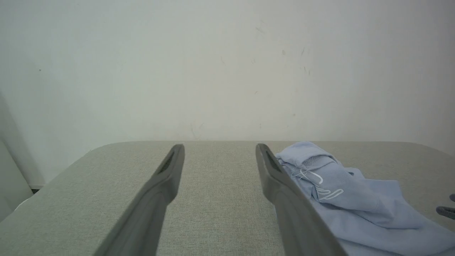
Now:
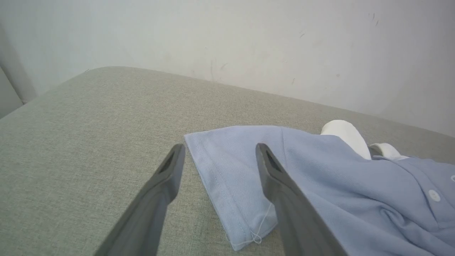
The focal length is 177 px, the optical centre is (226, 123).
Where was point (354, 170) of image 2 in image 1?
hidden
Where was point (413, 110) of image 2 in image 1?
[369, 127]
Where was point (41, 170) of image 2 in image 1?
[63, 235]
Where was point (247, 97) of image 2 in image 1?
[219, 149]
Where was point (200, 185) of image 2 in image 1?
[179, 225]
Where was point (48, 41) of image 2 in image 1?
[52, 130]
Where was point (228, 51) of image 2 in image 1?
[202, 113]
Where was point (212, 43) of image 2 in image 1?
[189, 109]
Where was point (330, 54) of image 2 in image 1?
[283, 100]
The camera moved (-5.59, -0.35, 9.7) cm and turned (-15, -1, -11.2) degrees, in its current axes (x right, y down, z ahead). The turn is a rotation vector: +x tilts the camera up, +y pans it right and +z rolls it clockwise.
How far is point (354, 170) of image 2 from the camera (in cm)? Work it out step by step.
Same point in image 1: hidden, so can't triangulate
Depth by eye ≈ 18.5 cm
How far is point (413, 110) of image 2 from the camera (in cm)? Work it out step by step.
Same point in image 1: (369, 127)
Lens distortion: too large to triangulate
Depth by eye ≈ 57.5 cm
